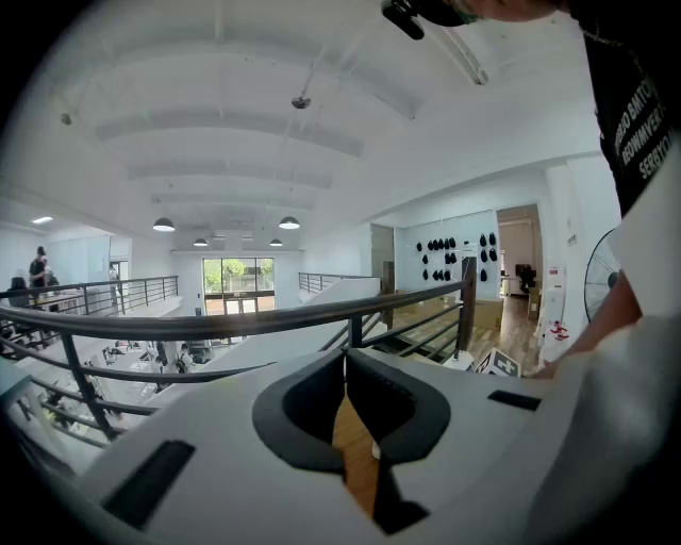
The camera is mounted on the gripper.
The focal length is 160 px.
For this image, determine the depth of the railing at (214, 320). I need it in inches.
17.9
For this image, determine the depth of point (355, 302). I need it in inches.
29.5
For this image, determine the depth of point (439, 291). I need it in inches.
45.3
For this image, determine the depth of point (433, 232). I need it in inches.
148.7
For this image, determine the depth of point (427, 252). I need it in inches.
156.9
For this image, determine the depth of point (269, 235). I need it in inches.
238.6
